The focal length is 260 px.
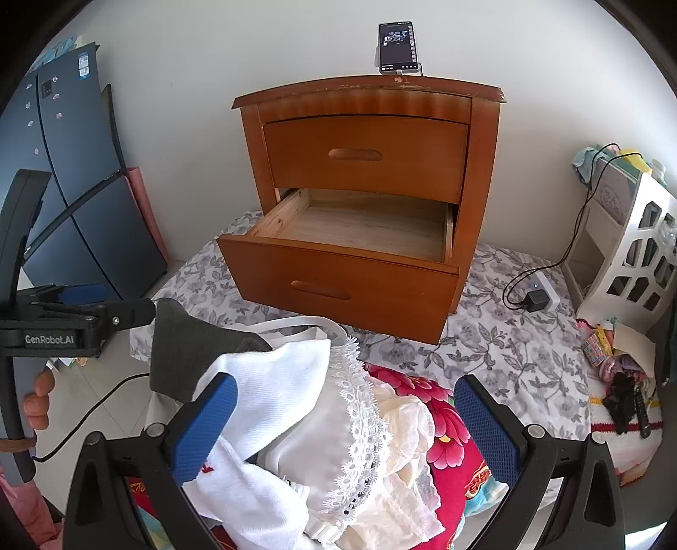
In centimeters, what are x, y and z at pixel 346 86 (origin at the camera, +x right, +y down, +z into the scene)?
(0.5, -32.8, 30.7)

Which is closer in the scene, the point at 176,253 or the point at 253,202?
the point at 253,202

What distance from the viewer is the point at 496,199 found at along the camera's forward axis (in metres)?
0.669

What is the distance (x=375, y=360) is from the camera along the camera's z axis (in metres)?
0.519

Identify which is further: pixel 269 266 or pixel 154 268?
pixel 154 268

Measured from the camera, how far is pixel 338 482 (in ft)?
0.365

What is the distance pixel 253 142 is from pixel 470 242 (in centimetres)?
47.9

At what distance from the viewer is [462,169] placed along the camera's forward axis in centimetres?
36.3

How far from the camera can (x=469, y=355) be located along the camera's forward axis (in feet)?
1.642

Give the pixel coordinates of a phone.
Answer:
[397,47]

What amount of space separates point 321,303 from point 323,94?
36.3 cm

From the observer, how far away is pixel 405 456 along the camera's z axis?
0.516ft

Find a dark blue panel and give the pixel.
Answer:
(75, 190)

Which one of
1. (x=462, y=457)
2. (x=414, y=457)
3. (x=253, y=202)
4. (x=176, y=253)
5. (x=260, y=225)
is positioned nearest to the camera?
(x=414, y=457)

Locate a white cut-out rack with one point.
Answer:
[635, 253]

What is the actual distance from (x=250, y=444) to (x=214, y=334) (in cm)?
11.9

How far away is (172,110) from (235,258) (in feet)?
3.619

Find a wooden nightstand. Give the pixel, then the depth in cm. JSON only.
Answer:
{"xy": [363, 140], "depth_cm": 39.0}

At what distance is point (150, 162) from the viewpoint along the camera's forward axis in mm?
1060

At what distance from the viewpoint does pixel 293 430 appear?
123 millimetres

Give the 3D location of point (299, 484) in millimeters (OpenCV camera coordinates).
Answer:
(-24, 101, 113)
